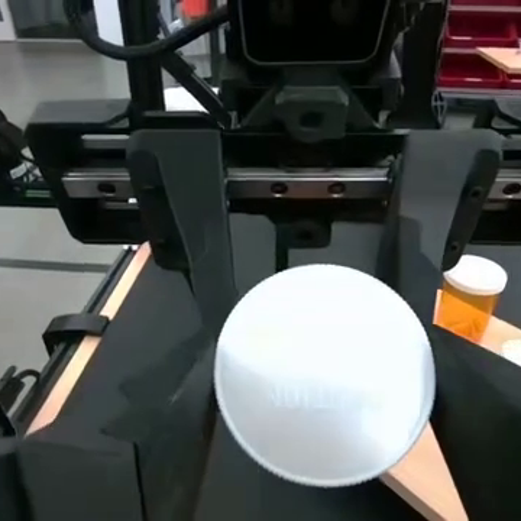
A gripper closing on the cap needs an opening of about 0.044 m.
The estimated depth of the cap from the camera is 0.093 m.
